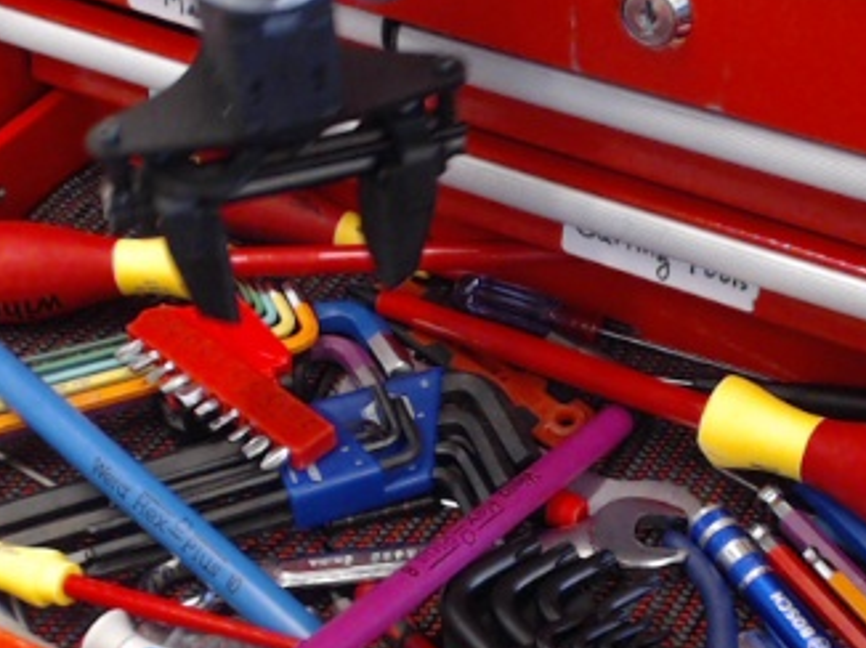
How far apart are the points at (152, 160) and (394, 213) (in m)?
0.067
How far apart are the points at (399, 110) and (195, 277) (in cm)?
7.2
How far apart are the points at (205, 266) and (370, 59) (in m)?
0.072
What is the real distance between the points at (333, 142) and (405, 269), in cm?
4.6
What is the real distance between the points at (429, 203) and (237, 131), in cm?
6.0
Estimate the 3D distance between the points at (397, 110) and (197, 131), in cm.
5.6
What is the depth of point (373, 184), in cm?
46.6
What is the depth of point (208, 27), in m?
0.420
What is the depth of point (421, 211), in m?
0.455
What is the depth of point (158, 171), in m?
0.422
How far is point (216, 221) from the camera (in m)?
0.430
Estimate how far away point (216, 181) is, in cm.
43.2
